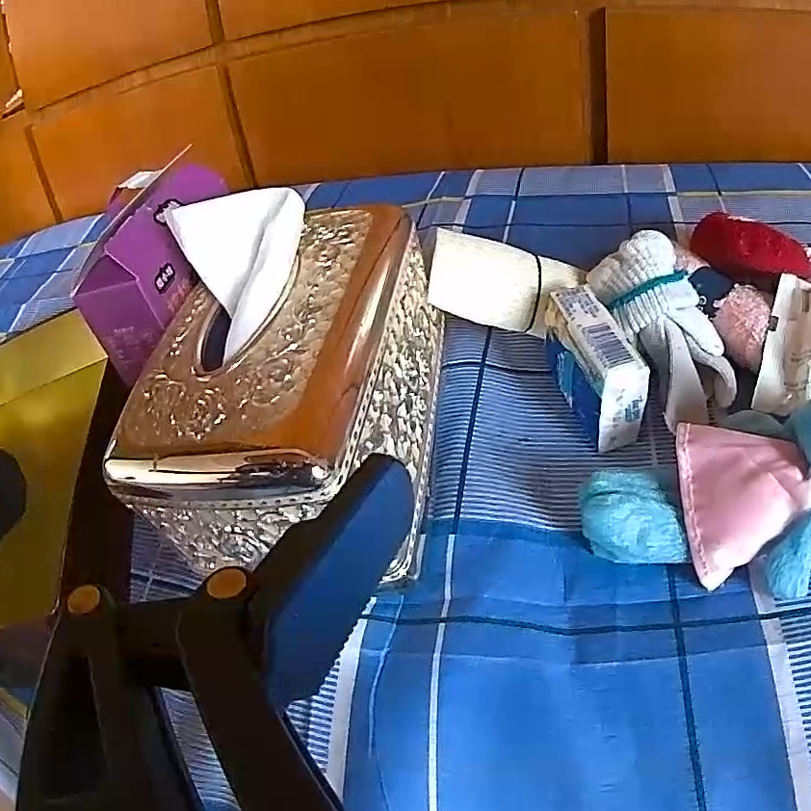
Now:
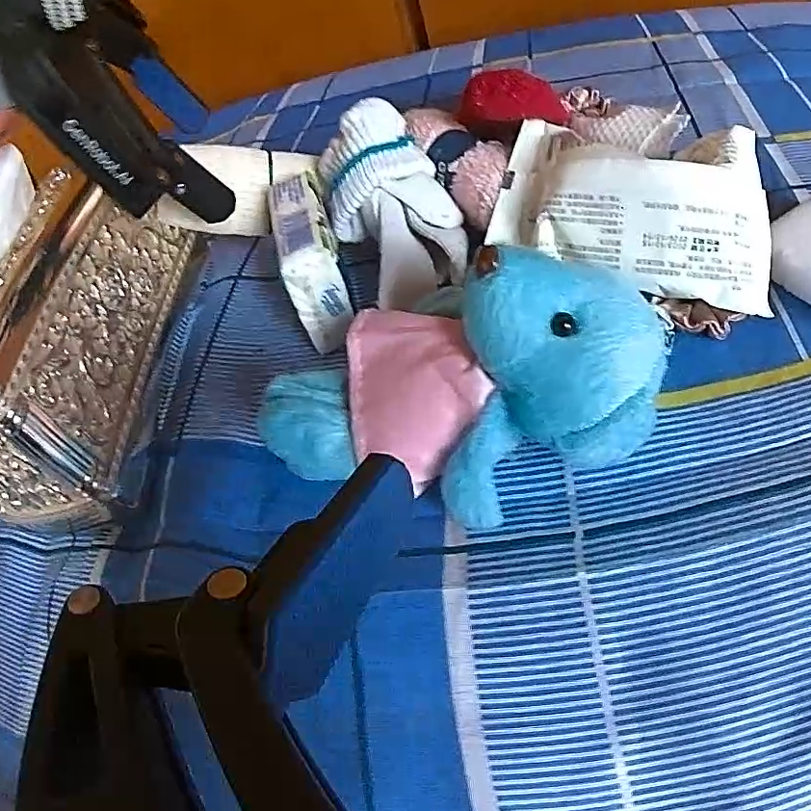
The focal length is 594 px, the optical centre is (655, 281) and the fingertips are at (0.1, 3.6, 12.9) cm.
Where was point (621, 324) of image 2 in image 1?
out of view
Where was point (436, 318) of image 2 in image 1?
[762, 437]
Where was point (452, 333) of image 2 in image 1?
[784, 451]
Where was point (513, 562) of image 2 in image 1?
out of view
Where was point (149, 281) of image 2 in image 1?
[426, 362]
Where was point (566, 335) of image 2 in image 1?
out of view
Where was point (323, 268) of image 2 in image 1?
[639, 382]
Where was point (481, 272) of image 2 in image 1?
out of view
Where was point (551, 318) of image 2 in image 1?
out of view
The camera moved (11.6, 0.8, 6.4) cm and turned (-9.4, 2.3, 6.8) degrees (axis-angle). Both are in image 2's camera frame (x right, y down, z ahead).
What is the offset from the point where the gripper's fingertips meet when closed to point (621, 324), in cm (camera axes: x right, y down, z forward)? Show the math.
Match in image 1: out of view, so can't triangulate
Depth by eye ≈ 17.9 cm
Right of the camera = (x − centre x) × depth ÷ focal length = (621 − 655) × 17.9 ÷ 594 = -1.0 cm
Down from the camera = (y − centre y) × depth ÷ focal length = (324 − 281) × 17.9 ÷ 594 = 1.3 cm
From the fingertips = (right, down, depth) − fingertips = (-1.0, 1.3, 17.9) − (0.1, 3.6, 12.9) = (-1.1, -2.3, 5.0) cm
Between the fingers? no
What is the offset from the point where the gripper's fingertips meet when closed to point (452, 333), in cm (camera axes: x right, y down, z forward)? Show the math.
Match in image 1: (784, 451)
Lens distortion: small
Without the rotation = (784, 451) rotated by (9.4, -2.3, -6.8) degrees = (769, 334)
Disparity in x = 769 − 452 = 317 px
Pixels from centre = 769 − 655 = 114 px
Depth = (focal length × move right − pixels from centre × move ahead) ÷ disparity = (594 × 11.6 − 114 × 6.4) ÷ 317 = (6890.4 − 729.6) ÷ 317 = 6160.8 ÷ 317 = 19.4 cm
Right of the camera ≈ -6.9 cm
Down from the camera ≈ 1.8 cm
From the fingertips = (right, down, depth) − fingertips = (-6.9, 1.8, 19.4) − (0.1, 3.6, 12.9) = (-7.0, -1.8, 6.5) cm
Between the fingers? no
